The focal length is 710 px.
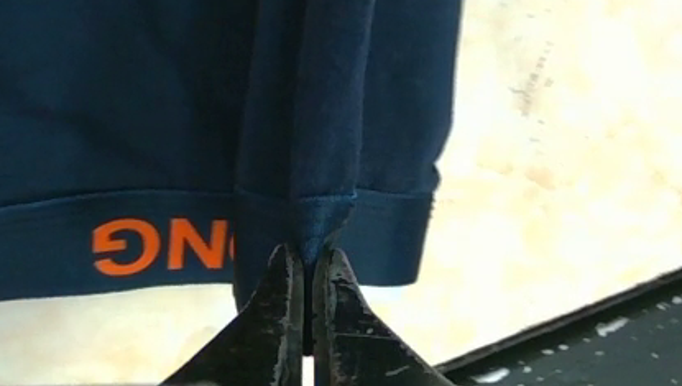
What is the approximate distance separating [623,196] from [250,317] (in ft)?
0.797

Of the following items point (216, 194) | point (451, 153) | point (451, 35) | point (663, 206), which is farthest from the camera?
point (663, 206)

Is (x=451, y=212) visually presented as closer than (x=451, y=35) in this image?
No

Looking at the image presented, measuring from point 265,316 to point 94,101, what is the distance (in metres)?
0.120

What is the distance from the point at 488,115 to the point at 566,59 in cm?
4.6

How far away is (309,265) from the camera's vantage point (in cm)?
13.3

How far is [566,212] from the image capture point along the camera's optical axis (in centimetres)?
29.2

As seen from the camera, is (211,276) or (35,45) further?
(211,276)

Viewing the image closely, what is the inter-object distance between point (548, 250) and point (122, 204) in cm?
17.0

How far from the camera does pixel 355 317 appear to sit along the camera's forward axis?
10.4 cm

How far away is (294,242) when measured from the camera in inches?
5.97

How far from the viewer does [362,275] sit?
9.14 inches

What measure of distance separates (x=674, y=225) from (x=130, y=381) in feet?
0.793

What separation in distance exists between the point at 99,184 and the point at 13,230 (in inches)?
1.02

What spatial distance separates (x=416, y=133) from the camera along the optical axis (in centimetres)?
23.4

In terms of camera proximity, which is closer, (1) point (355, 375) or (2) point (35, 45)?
(1) point (355, 375)

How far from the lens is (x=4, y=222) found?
188 mm

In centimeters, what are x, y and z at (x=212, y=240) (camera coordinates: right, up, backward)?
(-3.9, -1.4, -21.2)

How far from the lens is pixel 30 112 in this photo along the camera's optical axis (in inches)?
7.51

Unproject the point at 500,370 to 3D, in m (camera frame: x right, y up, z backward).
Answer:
(0.061, -0.068, -0.278)

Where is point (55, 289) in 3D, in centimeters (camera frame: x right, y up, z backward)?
(-8.2, -2.8, -19.9)

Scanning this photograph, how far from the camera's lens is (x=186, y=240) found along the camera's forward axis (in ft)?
0.689

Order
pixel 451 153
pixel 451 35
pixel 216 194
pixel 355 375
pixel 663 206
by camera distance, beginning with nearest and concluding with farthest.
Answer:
pixel 355 375
pixel 216 194
pixel 451 35
pixel 451 153
pixel 663 206
